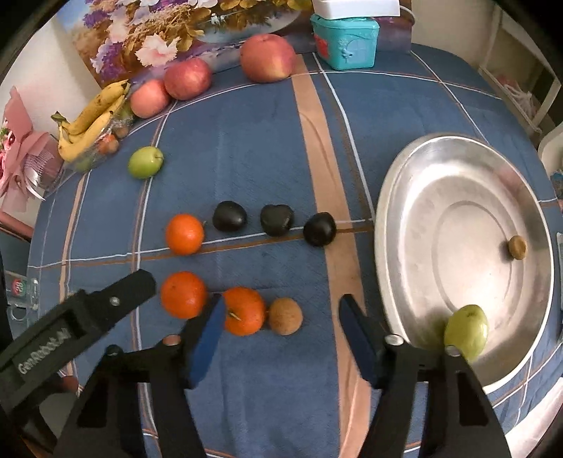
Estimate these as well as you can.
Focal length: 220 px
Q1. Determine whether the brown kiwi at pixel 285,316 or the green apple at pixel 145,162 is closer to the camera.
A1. Should be the brown kiwi.

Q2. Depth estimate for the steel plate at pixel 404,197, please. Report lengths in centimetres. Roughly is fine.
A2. It's about 15cm away.

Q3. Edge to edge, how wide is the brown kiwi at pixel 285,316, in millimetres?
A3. My estimate is 24mm.

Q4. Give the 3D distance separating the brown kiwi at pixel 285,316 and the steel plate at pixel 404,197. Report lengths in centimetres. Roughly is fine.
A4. They're about 13cm apart.

